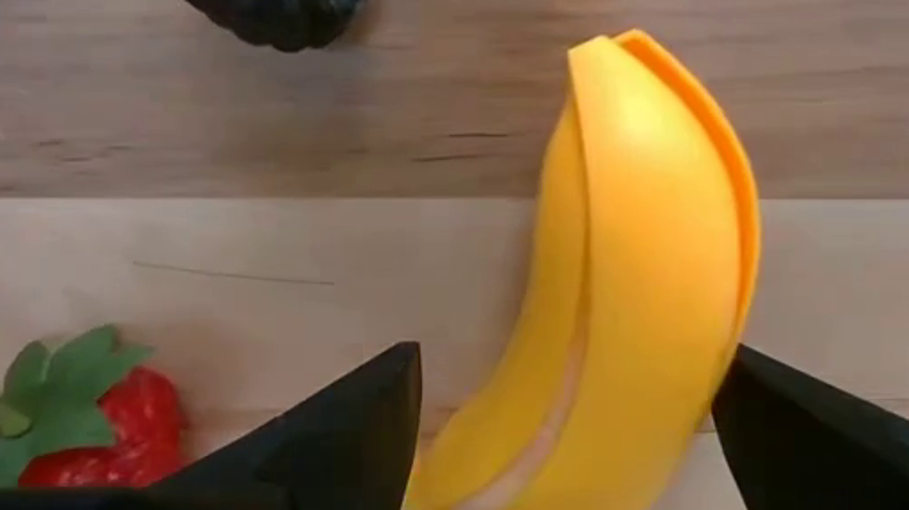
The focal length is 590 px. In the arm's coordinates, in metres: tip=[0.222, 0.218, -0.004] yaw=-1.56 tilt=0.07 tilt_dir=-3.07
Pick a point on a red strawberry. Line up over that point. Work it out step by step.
Red strawberry: at (87, 426)
Spot straight below the gripper: (574, 365)
Gap right in the image ≈ -0.077 m
Gap up in the image ≈ 0.002 m
Image right, in the arm's axes = (cos(yaw), sin(yaw)) = (cos(-1.56), sin(-1.56)) = (0.011, -1.000)
Image up, in the arm's axes = (-sin(yaw), cos(yaw)) = (1.000, 0.011)
Move = gap right * image right + gap up * image up = -0.077 * (0.011, -1.000) + 0.002 * (1.000, 0.011) = (0.001, 0.077) m
Goal = tip + move = (0.222, 0.218) + (0.001, 0.077) = (0.223, 0.295) m
Length of the move = sqrt(0.001^2 + 0.077^2) = 0.077 m
Lined up before moving (within 0.02 m)? 0.077 >= 0.02, so no
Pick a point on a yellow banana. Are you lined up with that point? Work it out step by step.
Yellow banana: at (606, 300)
Spot straight below the gripper: (574, 365)
Gap right in the image ≈ 0.002 m
Gap up in the image ≈ 0.023 m
Image right, in the arm's axes = (cos(yaw), sin(yaw)) = (cos(-1.56), sin(-1.56)) = (0.011, -1.000)
Image up, in the arm's axes = (-sin(yaw), cos(yaw)) = (1.000, 0.011)
Move = gap right * image right + gap up * image up = 0.002 * (0.011, -1.000) + 0.023 * (1.000, 0.011) = (0.023, -0.002) m
Goal = tip + move = (0.222, 0.218) + (0.023, -0.002) = (0.245, 0.216) m
Length of the move = sqrt(0.023^2 + (-0.002)^2) = 0.023 m
Lined up (within 0.02 m)? 0.023 >= 0.02, so no
